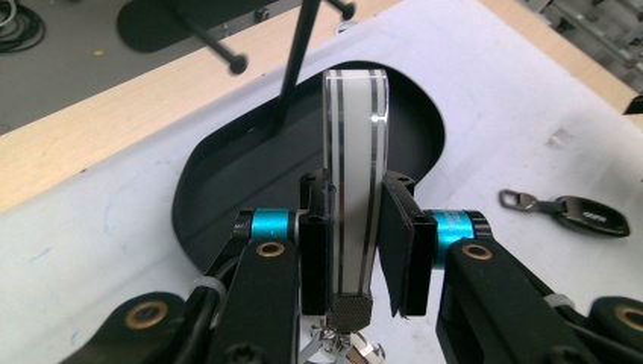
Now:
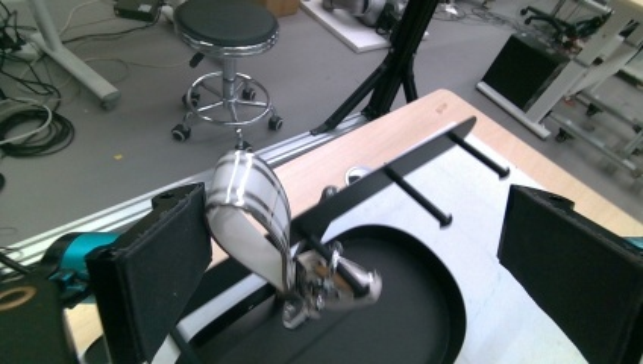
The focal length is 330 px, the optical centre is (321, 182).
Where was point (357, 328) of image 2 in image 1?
hidden
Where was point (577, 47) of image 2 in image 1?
out of view
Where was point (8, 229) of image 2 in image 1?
[1, 126]
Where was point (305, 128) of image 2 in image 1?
hidden
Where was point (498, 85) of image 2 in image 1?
out of view
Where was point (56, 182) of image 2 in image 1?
[39, 79]
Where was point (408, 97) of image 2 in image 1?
out of view
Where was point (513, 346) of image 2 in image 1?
[485, 167]
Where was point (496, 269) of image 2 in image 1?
[477, 109]
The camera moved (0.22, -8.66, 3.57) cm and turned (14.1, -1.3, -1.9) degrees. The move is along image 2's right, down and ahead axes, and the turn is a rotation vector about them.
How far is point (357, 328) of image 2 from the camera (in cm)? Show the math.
Match in image 1: hidden, so can't triangulate
Depth by eye ≈ 31.0 cm
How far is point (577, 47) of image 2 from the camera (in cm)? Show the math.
Match in image 1: out of view, so can't triangulate
Depth by eye ≈ 268.4 cm
